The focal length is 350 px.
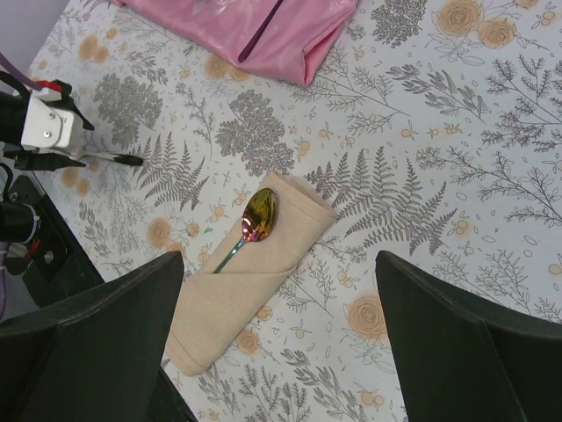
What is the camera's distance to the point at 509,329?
0.219 ft

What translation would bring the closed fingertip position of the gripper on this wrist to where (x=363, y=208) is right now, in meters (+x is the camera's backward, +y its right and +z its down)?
(-0.208, 0.086, -0.025)

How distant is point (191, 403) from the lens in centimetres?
40.8

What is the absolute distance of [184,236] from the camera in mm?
444

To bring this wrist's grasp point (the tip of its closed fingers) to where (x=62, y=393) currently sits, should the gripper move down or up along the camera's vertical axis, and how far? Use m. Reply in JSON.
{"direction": "down", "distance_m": 0.017}

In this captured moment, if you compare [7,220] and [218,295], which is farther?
[7,220]

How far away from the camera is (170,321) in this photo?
133 millimetres

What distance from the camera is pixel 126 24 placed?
54.5cm

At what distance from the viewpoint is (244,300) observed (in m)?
0.373

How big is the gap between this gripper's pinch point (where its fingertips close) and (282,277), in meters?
0.220

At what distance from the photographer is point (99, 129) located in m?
0.537

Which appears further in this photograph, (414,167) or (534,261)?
(414,167)

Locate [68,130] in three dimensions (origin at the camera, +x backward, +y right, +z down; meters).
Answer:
(-0.363, -0.226, -0.090)

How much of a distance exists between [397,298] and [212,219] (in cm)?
33.4

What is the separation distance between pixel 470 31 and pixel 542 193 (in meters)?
0.173

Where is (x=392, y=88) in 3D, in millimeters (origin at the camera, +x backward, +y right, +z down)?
(-362, 117, -133)

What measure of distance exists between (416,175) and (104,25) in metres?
0.555

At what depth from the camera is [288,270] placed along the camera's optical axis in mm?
363

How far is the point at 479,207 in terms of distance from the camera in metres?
0.315

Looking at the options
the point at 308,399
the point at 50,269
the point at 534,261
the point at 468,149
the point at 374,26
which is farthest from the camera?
the point at 50,269

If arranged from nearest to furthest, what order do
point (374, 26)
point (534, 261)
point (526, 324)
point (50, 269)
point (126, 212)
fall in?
1. point (526, 324)
2. point (534, 261)
3. point (374, 26)
4. point (126, 212)
5. point (50, 269)

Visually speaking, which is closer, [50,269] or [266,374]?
[266,374]

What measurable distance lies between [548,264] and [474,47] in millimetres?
214

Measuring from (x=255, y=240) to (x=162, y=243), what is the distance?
0.148 m

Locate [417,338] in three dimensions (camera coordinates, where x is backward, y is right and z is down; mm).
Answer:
(-103, 41, 37)

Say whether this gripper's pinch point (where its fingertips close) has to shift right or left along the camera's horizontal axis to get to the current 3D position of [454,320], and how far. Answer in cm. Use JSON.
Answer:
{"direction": "right", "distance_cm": 4.3}

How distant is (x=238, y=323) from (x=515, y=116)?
0.341 meters
